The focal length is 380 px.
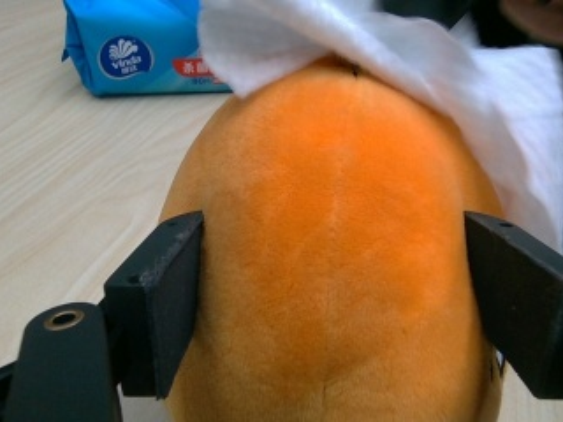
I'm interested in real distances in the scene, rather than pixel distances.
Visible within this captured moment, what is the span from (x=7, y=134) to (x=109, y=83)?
0.07 m

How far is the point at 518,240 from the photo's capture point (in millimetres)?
73

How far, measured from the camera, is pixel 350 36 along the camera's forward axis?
0.09 meters

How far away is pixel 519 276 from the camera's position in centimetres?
6.9

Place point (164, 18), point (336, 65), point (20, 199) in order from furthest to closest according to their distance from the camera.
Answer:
point (164, 18), point (20, 199), point (336, 65)

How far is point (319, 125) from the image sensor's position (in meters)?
0.08

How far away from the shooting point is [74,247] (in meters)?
0.19

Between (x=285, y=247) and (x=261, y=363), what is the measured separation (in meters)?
0.02

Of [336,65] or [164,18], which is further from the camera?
[164,18]

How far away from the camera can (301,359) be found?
6.8 cm

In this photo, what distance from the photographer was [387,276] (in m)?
0.07

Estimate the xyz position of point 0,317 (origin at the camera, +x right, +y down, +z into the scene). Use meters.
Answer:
(-0.117, 0.044, 0.164)

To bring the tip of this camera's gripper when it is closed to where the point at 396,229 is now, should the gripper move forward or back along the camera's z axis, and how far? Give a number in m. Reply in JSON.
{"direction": "back", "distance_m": 0.037}

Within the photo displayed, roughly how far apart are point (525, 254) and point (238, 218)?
0.06 meters

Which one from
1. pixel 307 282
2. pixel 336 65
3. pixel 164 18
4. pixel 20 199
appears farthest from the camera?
pixel 164 18

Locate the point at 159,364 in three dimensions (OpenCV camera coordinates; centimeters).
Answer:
(-2.0, 2.6, 6.5)

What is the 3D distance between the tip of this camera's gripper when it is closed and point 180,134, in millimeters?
182

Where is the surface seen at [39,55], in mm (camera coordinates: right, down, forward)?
(-206, -133, 333)

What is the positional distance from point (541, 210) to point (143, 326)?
9.2cm

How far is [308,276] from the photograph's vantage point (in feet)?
0.24

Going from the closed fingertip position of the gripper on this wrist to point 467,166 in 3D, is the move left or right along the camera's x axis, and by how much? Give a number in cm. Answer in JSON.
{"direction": "right", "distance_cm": 3.1}

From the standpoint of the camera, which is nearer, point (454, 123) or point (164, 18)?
point (454, 123)

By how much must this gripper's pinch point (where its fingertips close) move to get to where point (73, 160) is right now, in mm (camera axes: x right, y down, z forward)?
(-142, -38, 125)

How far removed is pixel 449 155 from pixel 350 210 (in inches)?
1.24

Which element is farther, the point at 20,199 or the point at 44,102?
the point at 44,102

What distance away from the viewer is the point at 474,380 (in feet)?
0.24
